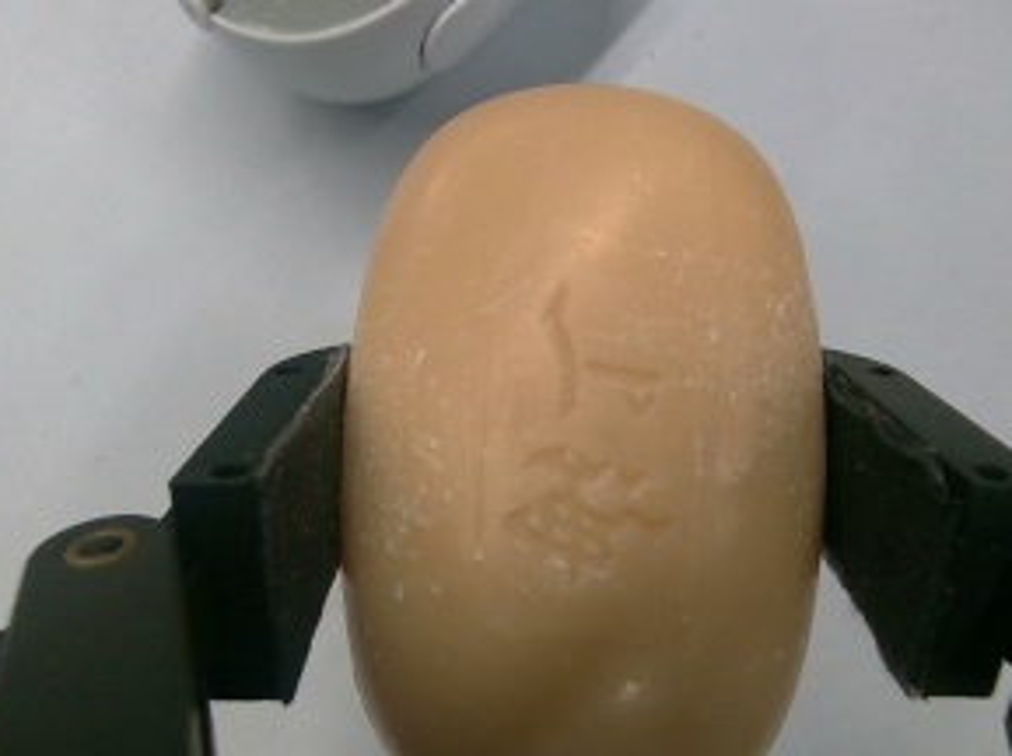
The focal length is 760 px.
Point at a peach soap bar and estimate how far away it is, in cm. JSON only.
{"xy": [583, 421], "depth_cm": 7.6}
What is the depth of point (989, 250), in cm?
19.3
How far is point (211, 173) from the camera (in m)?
0.205
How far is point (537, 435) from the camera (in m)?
0.076
